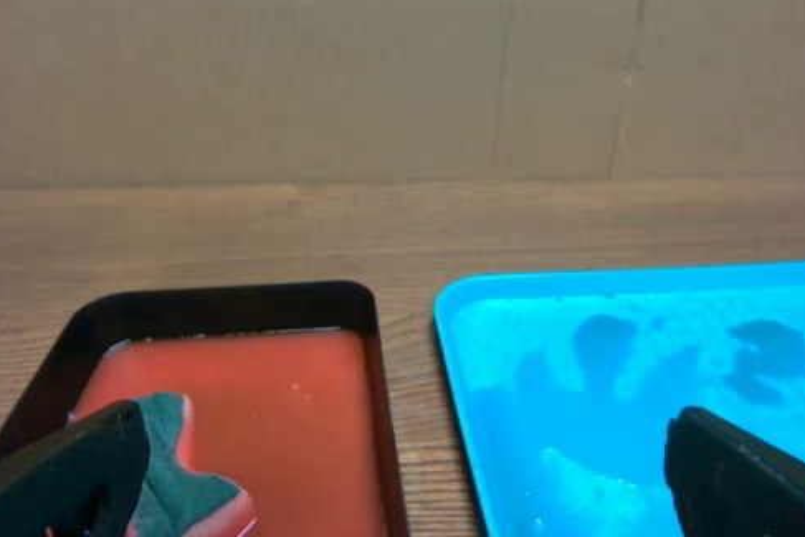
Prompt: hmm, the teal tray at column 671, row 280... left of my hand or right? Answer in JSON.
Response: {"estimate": "right"}

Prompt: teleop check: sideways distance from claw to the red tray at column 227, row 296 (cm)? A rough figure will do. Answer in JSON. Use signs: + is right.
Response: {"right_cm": -12}

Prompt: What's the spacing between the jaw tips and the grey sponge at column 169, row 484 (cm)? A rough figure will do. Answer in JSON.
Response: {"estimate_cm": 19}

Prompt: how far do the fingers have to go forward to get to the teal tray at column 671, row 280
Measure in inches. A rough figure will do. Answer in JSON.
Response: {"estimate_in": 12}

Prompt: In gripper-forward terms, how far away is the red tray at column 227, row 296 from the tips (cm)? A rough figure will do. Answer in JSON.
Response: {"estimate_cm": 23}

